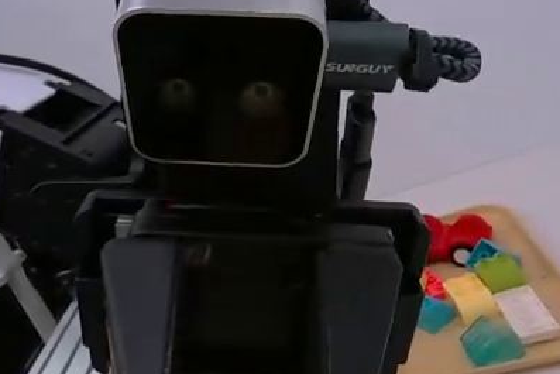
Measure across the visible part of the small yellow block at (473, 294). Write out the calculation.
Physical size ≈ 3.3 cm
Edge pixels: (454, 305), (487, 288)
Apparent size = sqrt((487 - 454)^2 + (305 - 288)^2) = 37 px
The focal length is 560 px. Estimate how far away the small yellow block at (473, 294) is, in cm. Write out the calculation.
Depth = focal length * physical size / apparent size = 560 * 3.3 / 37 = 49.9 cm
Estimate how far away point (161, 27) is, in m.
0.107
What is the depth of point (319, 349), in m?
0.126
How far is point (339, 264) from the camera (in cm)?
13.7
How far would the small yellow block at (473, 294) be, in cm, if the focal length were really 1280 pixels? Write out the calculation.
Depth = focal length * physical size / apparent size = 1280 * 3.3 / 37 = 114.2 cm
